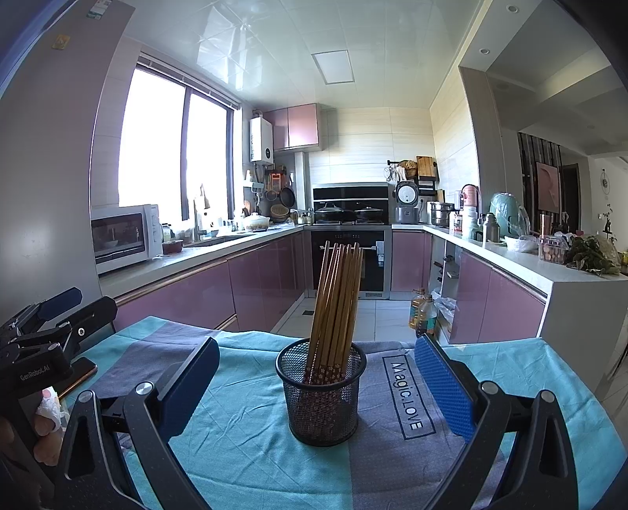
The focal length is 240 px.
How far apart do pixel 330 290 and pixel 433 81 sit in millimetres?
2509

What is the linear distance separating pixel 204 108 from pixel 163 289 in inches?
73.48

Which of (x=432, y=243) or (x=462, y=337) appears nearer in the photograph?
(x=462, y=337)

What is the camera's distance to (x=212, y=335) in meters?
0.437

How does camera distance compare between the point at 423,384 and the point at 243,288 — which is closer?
the point at 423,384

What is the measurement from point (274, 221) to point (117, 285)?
227.1 centimetres

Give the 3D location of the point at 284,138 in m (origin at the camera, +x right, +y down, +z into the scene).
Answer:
(-0.360, -1.540, 2.465)

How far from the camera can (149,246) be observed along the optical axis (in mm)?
816

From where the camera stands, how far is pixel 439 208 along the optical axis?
181.8cm

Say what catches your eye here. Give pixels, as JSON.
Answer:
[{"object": "black mesh cup", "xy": [322, 396]}]

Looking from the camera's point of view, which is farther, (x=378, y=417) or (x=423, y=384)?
(x=423, y=384)

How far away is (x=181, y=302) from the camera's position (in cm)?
82.7

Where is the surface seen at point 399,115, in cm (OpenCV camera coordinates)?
(100.1, -186.6, 231.3)

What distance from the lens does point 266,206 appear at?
264.6 centimetres

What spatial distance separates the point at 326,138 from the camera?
8.496 ft

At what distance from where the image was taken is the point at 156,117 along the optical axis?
1.157 m

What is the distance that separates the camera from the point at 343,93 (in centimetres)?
203.1

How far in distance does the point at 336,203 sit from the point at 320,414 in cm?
255.4
